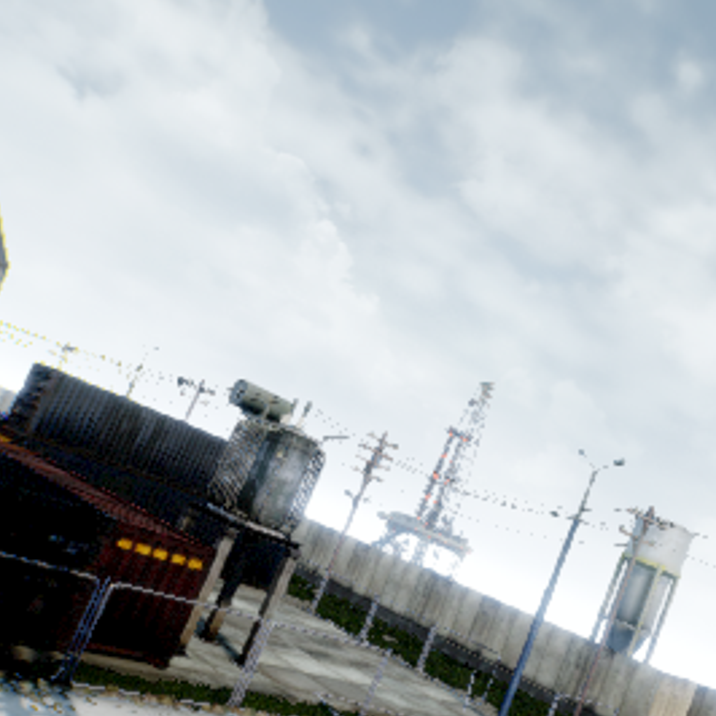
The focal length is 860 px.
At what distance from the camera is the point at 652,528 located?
5645 centimetres

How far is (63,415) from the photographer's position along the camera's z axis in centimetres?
3832

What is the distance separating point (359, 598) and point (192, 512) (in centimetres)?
2721

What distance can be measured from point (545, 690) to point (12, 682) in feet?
93.1

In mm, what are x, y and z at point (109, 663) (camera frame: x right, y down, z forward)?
(-5295, 6882, 19428)

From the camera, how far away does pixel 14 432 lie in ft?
124

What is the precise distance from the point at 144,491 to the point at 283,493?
1565cm

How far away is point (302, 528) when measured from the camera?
56.3 m

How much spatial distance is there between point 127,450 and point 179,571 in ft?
67.0

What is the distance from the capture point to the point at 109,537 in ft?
63.6

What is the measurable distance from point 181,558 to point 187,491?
71.3ft

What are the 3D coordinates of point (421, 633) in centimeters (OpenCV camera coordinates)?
(355, 1515, 4496)

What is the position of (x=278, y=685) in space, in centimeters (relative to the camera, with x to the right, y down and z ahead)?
(-202, 899, 2301)

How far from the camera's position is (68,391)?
38.4 m

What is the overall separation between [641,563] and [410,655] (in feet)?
84.6

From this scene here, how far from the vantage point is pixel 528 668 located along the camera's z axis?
39.1m

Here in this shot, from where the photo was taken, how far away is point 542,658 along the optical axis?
38.8 m

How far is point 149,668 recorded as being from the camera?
20.1m
